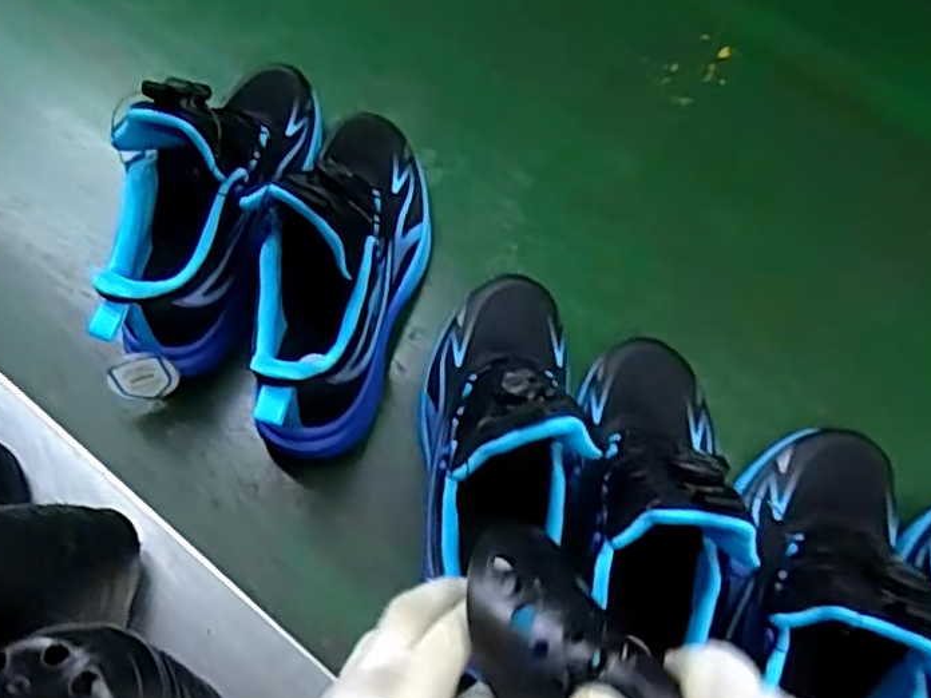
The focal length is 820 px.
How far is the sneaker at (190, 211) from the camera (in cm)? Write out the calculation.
Edge pixels: (205, 84), (164, 400)
Physical size parallel to the image plane ~ 21.3 cm
Size in the image = sqrt((205 - 164)**2 + (400 - 84)**2) = 319 px
Distance from the camera = focal length * physical size / size in the image = 820 * 21.3 / 319 = 54.8 cm
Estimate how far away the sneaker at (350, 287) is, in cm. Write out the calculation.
Edge pixels: (341, 121), (350, 452)
Physical size parallel to the image plane ~ 21.3 cm
Size in the image = sqrt((350 - 341)**2 + (452 - 121)**2) = 331 px
Distance from the camera = focal length * physical size / size in the image = 820 * 21.3 / 331 = 52.8 cm
